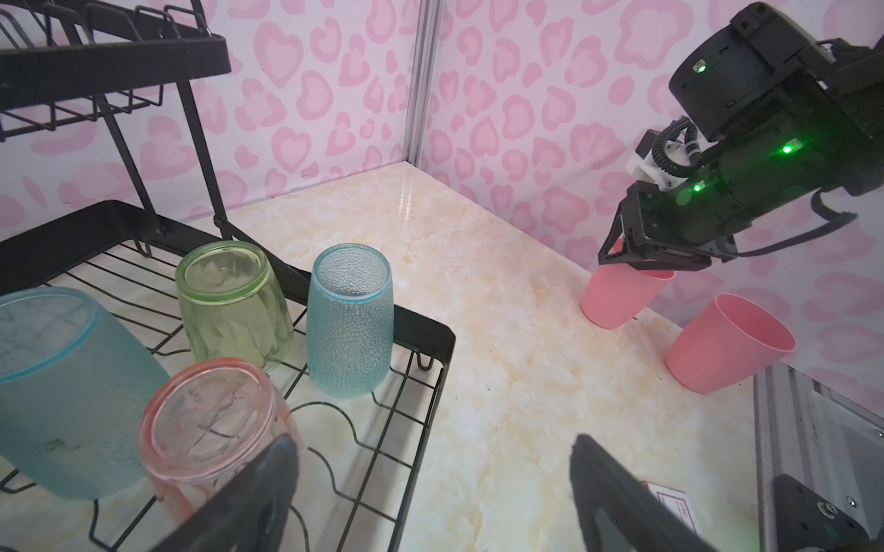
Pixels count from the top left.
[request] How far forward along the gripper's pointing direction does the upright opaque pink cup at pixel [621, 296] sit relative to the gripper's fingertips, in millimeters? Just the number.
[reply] 283
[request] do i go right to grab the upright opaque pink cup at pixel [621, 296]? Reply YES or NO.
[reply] YES
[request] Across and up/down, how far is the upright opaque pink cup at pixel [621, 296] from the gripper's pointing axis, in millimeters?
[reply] 246 to the right, 115 down
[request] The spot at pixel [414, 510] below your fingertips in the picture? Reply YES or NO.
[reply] YES
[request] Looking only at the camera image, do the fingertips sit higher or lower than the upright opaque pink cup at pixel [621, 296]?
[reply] lower
